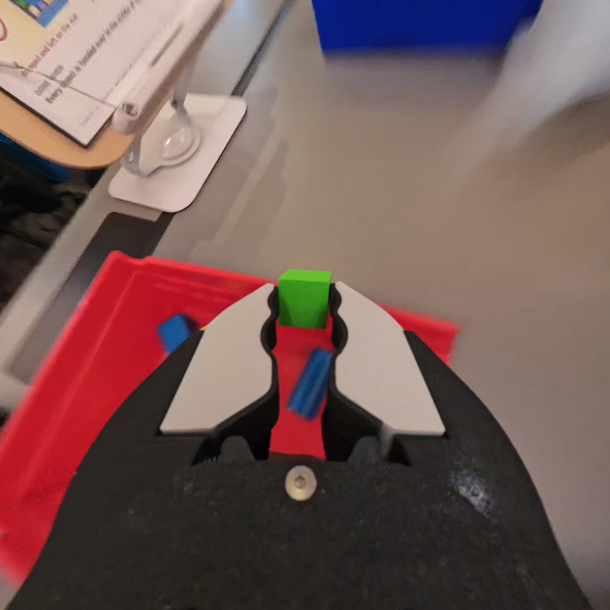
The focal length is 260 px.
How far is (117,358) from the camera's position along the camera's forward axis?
0.247 metres

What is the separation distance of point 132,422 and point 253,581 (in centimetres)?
4.5

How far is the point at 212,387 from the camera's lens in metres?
0.072

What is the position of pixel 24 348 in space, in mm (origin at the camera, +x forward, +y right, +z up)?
(339, -372, -58)

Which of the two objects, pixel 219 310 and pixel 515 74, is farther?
pixel 515 74

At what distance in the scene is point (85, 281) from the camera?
36.1 centimetres

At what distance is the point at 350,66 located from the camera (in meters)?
0.402

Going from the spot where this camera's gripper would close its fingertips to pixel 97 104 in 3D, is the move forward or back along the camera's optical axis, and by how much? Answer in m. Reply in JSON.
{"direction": "forward", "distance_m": 0.091}

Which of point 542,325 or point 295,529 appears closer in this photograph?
point 295,529

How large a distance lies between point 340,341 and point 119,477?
7.1 cm

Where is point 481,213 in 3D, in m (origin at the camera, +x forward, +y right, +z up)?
(0.285, 0.197, 0.102)

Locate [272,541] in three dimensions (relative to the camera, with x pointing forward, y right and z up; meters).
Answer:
(0.042, -0.005, -0.039)

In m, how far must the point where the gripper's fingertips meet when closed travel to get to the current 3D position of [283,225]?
0.211

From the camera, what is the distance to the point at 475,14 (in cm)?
32.2

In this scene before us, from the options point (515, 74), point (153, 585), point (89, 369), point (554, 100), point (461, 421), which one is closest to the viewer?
point (153, 585)

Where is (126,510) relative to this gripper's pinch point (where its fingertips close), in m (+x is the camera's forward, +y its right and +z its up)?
(-0.097, -0.031, -0.046)

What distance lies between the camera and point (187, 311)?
0.307 meters

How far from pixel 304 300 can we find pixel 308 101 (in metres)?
0.412

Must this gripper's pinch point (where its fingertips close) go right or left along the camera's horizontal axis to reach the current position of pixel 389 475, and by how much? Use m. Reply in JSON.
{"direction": "right", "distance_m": 0.018}

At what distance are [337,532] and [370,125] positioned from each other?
43.4cm

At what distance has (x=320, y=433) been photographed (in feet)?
0.788

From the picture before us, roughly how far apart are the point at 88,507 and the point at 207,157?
17.65 inches

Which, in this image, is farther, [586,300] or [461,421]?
[586,300]

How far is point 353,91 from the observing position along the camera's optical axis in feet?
1.261

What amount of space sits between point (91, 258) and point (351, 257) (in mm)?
374

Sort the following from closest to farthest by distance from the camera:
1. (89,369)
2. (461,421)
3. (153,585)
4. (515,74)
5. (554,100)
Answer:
(153,585)
(461,421)
(89,369)
(554,100)
(515,74)

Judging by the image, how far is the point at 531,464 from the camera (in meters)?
0.208
